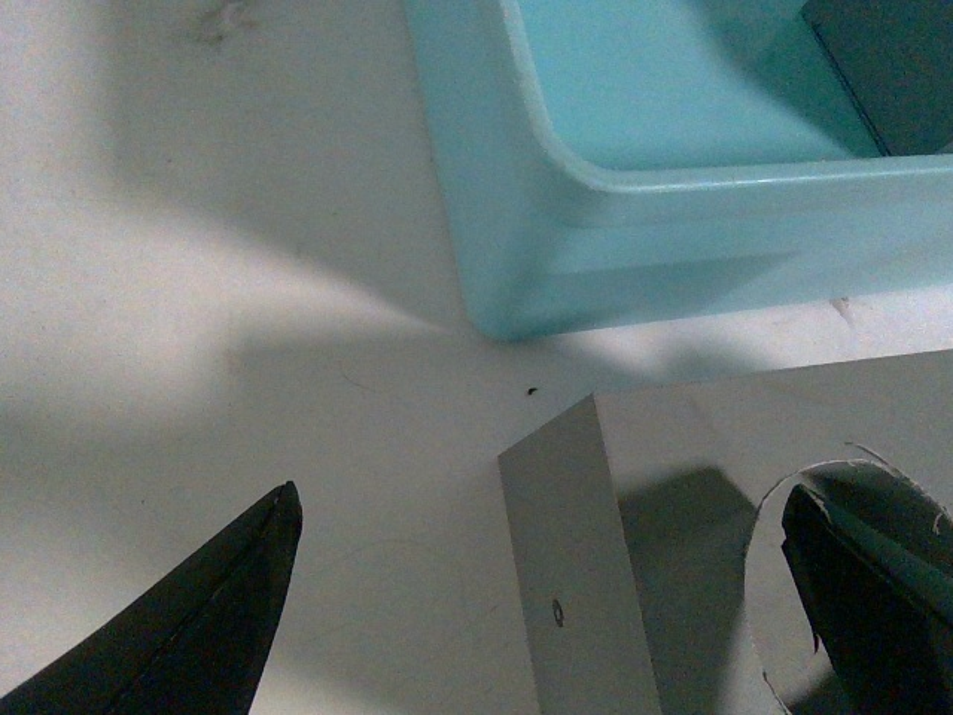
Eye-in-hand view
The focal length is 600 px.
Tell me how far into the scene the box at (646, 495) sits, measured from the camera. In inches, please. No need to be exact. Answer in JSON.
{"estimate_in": 4}
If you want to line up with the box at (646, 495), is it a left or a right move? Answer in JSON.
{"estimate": "right"}
